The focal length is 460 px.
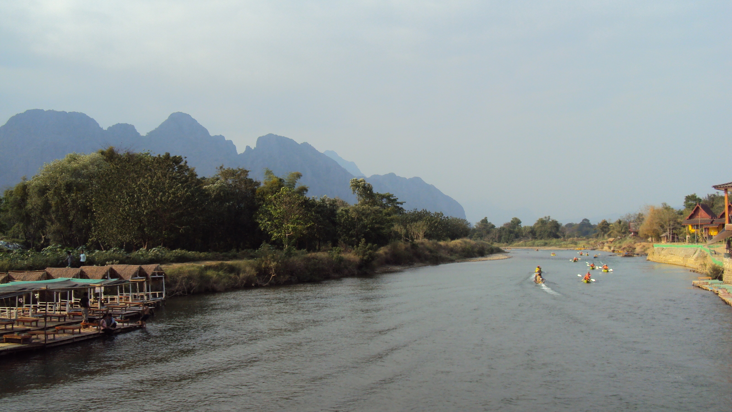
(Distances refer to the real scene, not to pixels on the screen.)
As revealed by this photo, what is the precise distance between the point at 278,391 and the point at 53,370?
9824 mm

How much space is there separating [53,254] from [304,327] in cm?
2833

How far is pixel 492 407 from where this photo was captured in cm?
1514

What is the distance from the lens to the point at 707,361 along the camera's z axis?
19.8m

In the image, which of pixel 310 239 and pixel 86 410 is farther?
pixel 310 239

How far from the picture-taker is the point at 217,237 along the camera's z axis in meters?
66.2

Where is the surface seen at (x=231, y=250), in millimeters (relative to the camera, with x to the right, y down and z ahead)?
(-16927, 5594, 57750)

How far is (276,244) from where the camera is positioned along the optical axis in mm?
65875

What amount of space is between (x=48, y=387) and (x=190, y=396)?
5.40 meters

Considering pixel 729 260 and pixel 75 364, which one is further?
pixel 729 260

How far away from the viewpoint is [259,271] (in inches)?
1939

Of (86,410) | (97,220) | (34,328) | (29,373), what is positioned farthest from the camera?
(97,220)

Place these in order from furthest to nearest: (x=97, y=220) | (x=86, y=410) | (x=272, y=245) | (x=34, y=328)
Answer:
(x=272, y=245) → (x=97, y=220) → (x=34, y=328) → (x=86, y=410)

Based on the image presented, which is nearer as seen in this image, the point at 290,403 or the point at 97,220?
the point at 290,403

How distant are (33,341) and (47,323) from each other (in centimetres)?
377

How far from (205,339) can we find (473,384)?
47.2 ft

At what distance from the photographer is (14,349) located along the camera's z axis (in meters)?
20.4

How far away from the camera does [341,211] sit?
75.2 metres

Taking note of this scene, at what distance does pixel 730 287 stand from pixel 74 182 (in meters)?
65.8

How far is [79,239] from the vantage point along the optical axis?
187 feet

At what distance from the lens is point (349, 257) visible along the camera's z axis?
2510 inches

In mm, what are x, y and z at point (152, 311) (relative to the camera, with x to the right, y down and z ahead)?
(-14893, 7375, 31969)

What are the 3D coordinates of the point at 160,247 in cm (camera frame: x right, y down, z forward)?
(-2265, 454, 5047)
